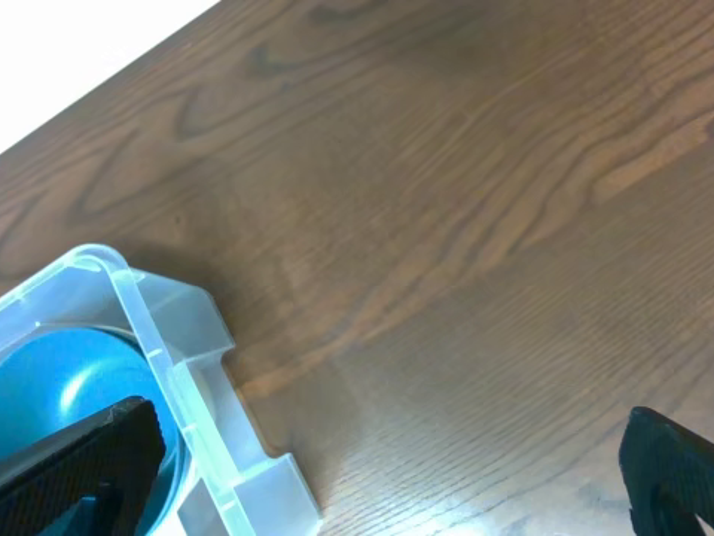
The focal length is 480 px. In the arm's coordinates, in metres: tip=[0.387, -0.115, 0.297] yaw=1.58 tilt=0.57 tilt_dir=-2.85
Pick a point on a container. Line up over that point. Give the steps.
Container: pixel (88, 291)
Spot straight below the gripper: (451, 352)
Offset right in the picture ~ -0.258 m
Offset up in the picture ~ 0.045 m
Picture right, in the arm's axes = (cos(yaw), sin(yaw)) = (cos(1.58), sin(1.58)) = (-0.009, 1.000)
Picture up, in the arm's axes = (-sin(yaw), cos(yaw)) = (-1.000, -0.009)
Move = offset right * picture right + offset up * picture up = -0.258 * (-0.009, 1.000) + 0.045 * (-1.000, -0.009) = (-0.043, -0.258) m
Goal = tip + move = (0.387, -0.115) + (-0.043, -0.258) = (0.344, -0.373) m
Length of the move = sqrt((-0.043)**2 + (-0.258)**2) = 0.262 m
Lined up before the move (within 0.02 m)? 0.262 >= 0.02, so no
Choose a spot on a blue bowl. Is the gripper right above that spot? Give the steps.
Blue bowl: pixel (79, 369)
Spot straight below the gripper: (451, 352)
Offset right in the picture ~ -0.298 m
Offset up in the picture ~ -0.016 m
Picture right, in the arm's axes = (cos(yaw), sin(yaw)) = (cos(1.58), sin(1.58)) = (-0.009, 1.000)
Picture up, in the arm's axes = (-sin(yaw), cos(yaw)) = (-1.000, -0.009)
Move = offset right * picture right + offset up * picture up = -0.298 * (-0.009, 1.000) + (-0.016) * (-1.000, -0.009) = (0.019, -0.298) m
Goal = tip + move = (0.387, -0.115) + (0.019, -0.298) = (0.406, -0.413) m
Length of the move = sqrt(0.019**2 + (-0.298)**2) = 0.299 m
Lined up (within 0.02 m)? 0.299 >= 0.02, so no
